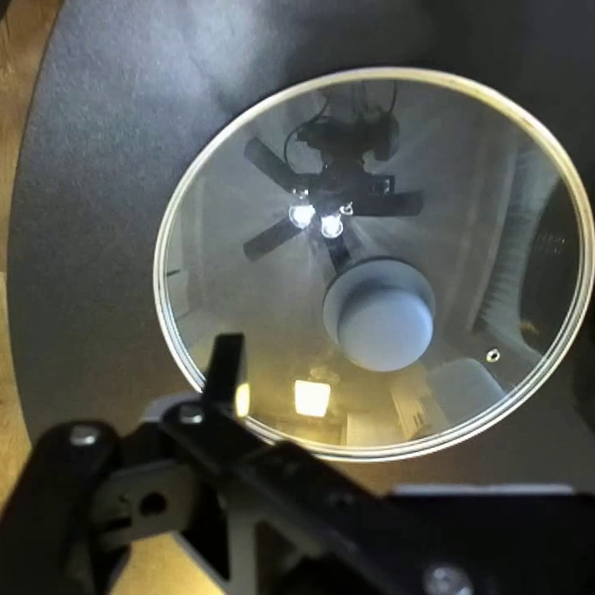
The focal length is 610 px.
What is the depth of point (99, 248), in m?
0.362
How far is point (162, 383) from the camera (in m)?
0.406
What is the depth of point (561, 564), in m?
0.082
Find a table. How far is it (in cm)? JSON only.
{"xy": [89, 273], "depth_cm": 36.9}
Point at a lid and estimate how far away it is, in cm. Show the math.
Location: (374, 264)
Edges: (154, 264), (594, 264)
Span in the image = 594 − 154 = 440 px
Real span ≈ 26.3 cm
Depth = focal length × real span / span in the image = 610 × 26.3 / 440 = 36.5 cm
